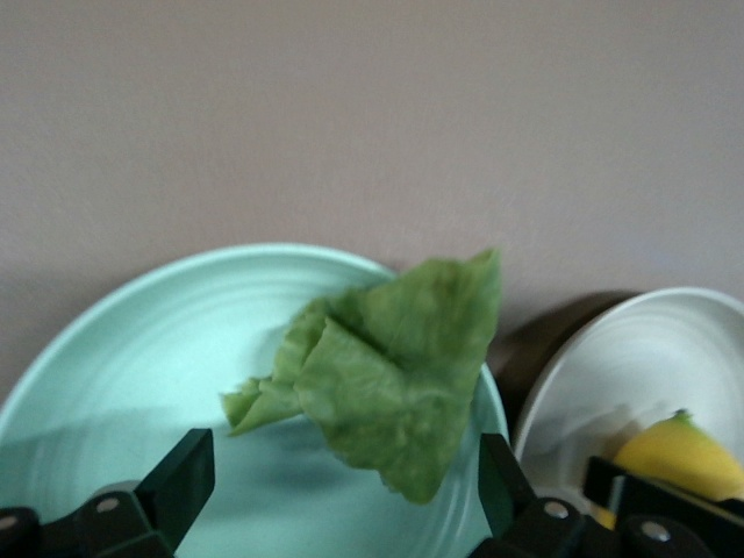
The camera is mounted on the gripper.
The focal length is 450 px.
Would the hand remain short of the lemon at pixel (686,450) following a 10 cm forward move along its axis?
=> No
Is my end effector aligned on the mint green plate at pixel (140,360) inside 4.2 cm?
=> No
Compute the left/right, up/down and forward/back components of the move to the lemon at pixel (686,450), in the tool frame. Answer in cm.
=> 17.0 cm right, 2.9 cm down, 6.3 cm forward
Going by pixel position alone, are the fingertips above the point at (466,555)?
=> Yes
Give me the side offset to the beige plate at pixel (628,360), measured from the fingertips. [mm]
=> 150 mm right
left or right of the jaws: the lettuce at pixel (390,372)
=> Right
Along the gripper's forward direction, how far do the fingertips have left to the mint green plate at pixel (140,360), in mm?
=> About 10 mm
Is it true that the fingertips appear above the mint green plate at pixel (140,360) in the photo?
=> No
